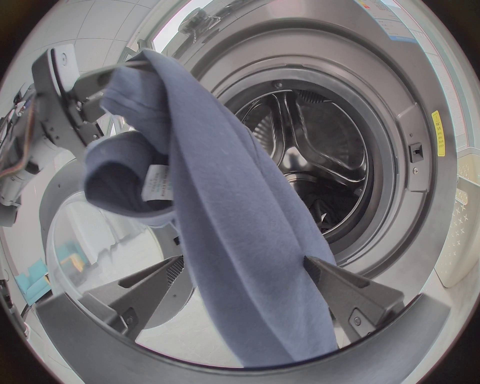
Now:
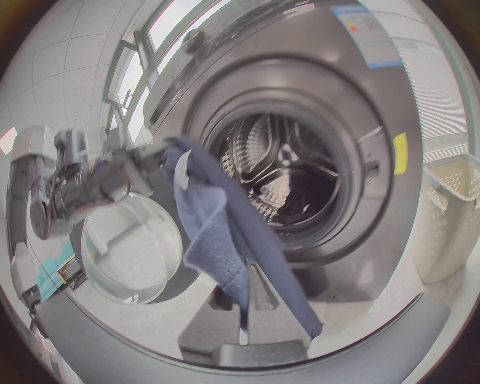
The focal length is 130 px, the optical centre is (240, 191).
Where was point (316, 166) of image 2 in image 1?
[326, 170]
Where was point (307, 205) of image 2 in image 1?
[324, 215]
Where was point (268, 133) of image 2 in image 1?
[272, 135]
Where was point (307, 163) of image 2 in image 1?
[316, 167]
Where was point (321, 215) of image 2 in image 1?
[347, 224]
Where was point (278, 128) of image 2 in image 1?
[284, 129]
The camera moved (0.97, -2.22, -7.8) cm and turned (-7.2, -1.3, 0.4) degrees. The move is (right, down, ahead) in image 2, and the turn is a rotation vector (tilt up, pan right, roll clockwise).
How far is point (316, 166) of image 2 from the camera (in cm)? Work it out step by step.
Same point in image 1: (326, 170)
Lens distortion: too large to triangulate
Estimated depth ≈ 43.0 cm
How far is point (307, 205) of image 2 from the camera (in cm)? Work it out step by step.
Same point in image 1: (324, 215)
Lens distortion: too large to triangulate
Estimated depth ≈ 34.6 cm
